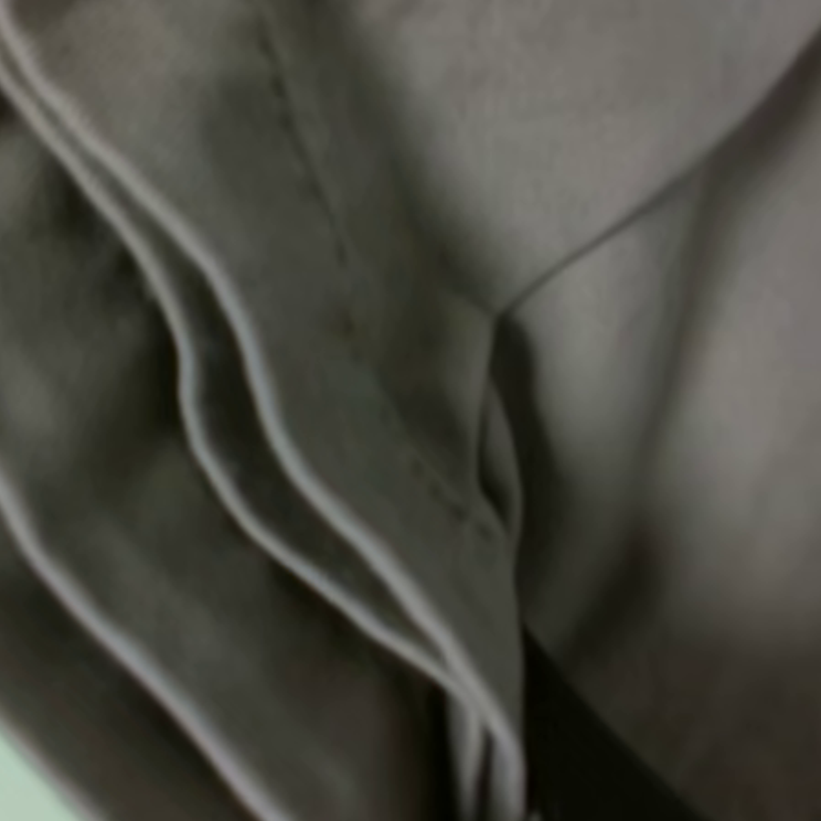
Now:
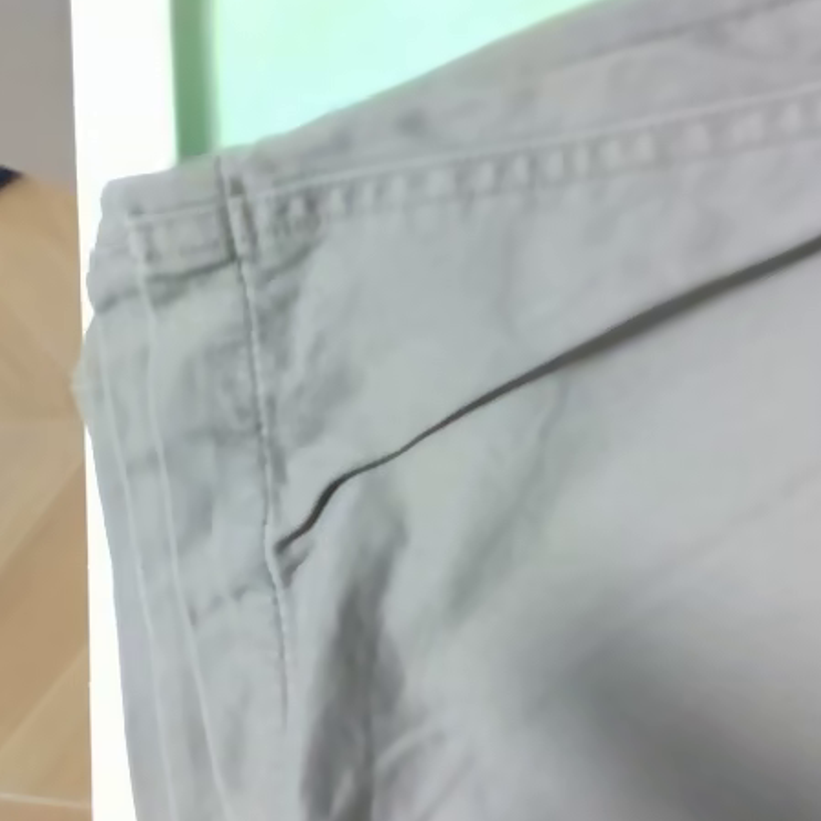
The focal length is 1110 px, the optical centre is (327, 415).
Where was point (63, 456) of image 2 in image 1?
out of view
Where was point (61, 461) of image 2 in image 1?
out of view
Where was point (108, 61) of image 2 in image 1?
out of view
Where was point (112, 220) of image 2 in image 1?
out of view
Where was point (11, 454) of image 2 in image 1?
out of view
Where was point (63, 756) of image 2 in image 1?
out of view
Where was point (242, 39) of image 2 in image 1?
out of view
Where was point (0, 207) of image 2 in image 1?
out of view
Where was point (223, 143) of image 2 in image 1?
out of view
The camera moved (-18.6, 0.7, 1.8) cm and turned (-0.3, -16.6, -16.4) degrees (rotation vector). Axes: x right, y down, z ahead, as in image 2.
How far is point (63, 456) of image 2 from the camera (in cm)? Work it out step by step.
Match in image 1: out of view, so can't triangulate
Depth by eye ≈ 129.8 cm
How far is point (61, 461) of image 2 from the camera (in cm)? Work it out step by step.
Match in image 1: out of view, so can't triangulate
Depth by eye ≈ 129.9 cm
